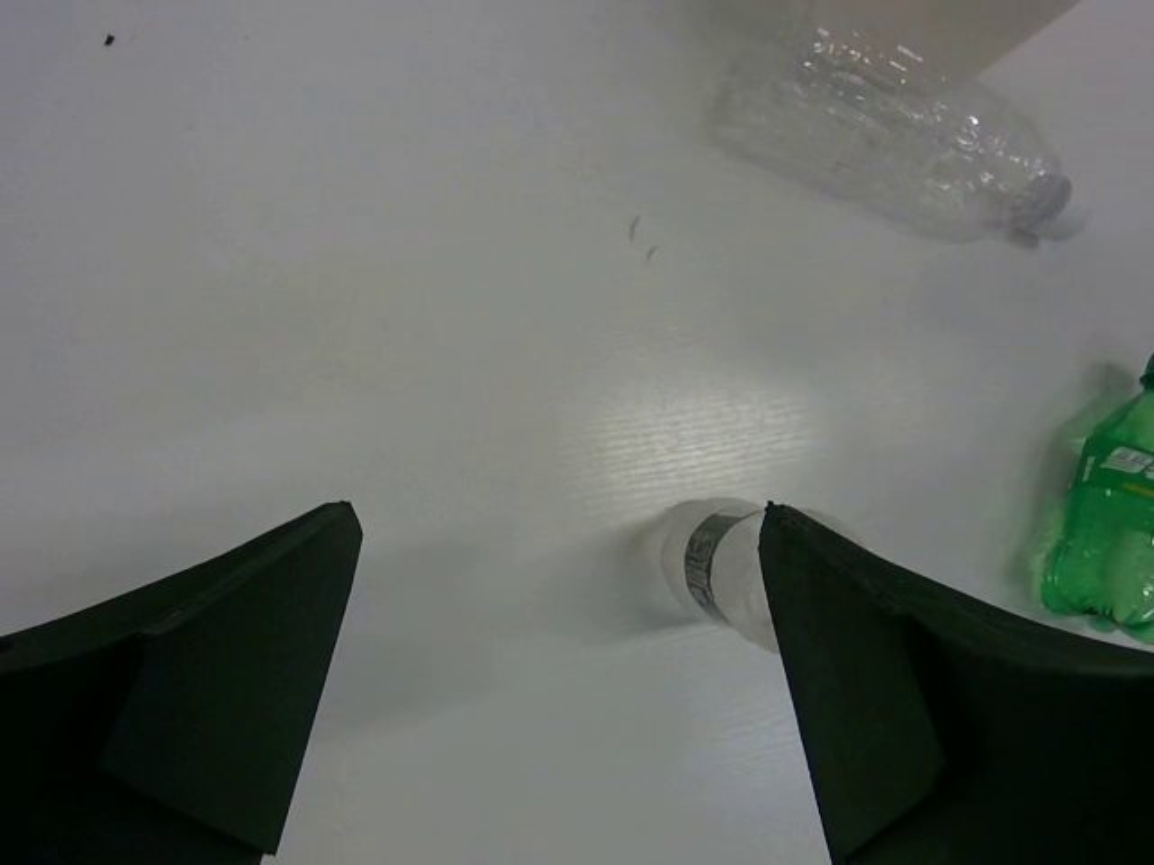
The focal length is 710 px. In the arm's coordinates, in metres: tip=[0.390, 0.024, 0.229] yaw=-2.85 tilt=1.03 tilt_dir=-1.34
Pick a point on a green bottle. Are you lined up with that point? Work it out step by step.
Green bottle: at (1100, 566)
Going straight down, the gripper lands at: (522, 534)
Gap right in the picture ≈ 0.302 m
Gap up in the picture ≈ -0.019 m
Picture right, in the arm's axes = (cos(yaw), sin(yaw)) = (cos(-2.85), sin(-2.85)) = (-0.958, -0.287)
Picture up, in the arm's axes = (-sin(yaw), cos(yaw)) = (0.287, -0.958)
Move = gap right * picture right + gap up * picture up = 0.302 * (-0.958, -0.287) + (-0.019) * (0.287, -0.958) = (-0.295, -0.068) m
New position = tip + move = (0.390, 0.024) + (-0.295, -0.068) = (0.095, -0.044) m
Length of the move = sqrt((-0.295)^2 + (-0.068)^2) = 0.303 m
Lined up (within 0.02 m)? 0.303 >= 0.02, so no
